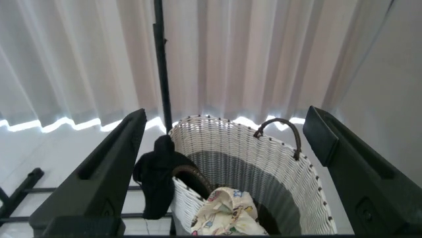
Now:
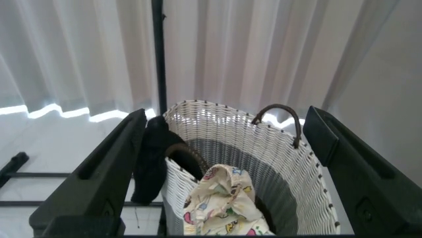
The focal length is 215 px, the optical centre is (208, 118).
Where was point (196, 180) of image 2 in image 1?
[201, 198]
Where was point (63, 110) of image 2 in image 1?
[75, 123]
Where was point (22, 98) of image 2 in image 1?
[35, 113]
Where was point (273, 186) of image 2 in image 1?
[278, 196]
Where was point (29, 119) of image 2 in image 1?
[42, 134]
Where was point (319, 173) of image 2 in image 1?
[319, 186]
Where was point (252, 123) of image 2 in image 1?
[254, 136]
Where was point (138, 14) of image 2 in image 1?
[141, 32]
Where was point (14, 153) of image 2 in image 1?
[30, 169]
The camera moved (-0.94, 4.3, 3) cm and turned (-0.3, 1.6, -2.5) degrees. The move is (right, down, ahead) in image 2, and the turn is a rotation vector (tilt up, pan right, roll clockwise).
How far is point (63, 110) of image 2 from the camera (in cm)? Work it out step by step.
Same point in image 1: (75, 123)
Lens distortion: small
Corrected for the turn = (75, 123) rotated by (0.3, -1.6, 2.5) degrees = (66, 116)
Disparity in y = 116 - 110 = 6 px, too small to triangulate
Depth ~ 120.7 cm
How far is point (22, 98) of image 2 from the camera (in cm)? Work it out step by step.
Same point in image 1: (35, 113)
Lens distortion: small
Corrected for the turn = (35, 113) rotated by (0.3, -1.6, 2.5) degrees = (25, 104)
Disparity in y = 104 - 98 = 6 px, too small to triangulate
Depth ~ 115.7 cm
